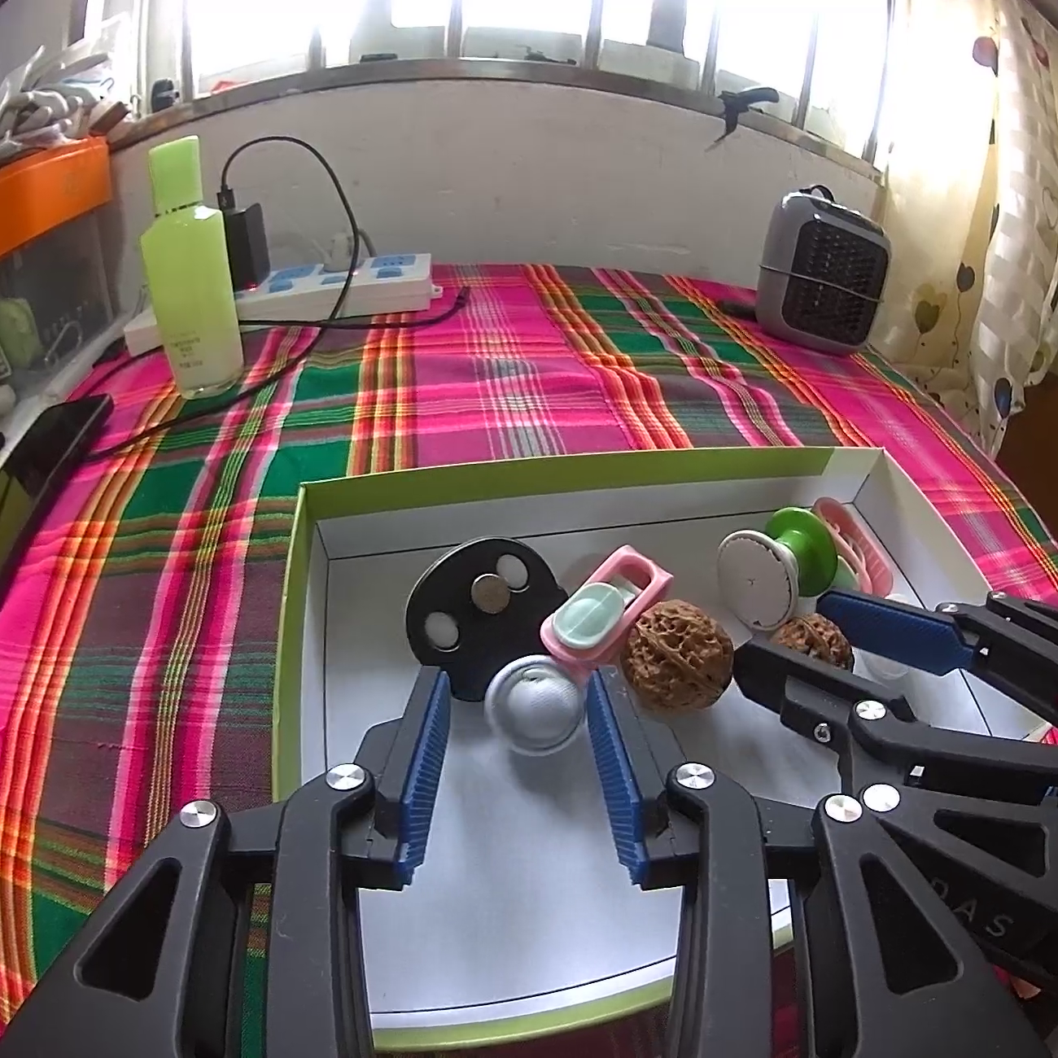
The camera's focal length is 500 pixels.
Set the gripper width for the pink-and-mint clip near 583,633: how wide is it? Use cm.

1.8

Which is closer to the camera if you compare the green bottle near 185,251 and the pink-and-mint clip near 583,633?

pink-and-mint clip

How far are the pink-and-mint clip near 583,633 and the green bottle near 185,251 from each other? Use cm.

26.3

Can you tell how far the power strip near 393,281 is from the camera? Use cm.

30.2

